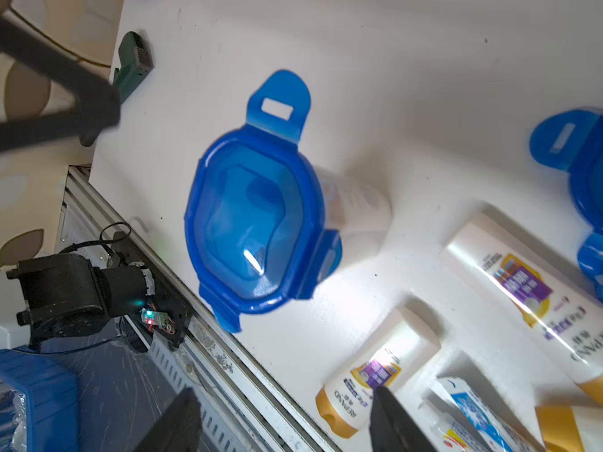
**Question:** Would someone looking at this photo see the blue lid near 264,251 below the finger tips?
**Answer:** No.

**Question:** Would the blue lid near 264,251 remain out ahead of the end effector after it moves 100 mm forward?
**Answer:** No.

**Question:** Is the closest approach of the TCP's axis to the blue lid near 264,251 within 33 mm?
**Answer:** Yes.

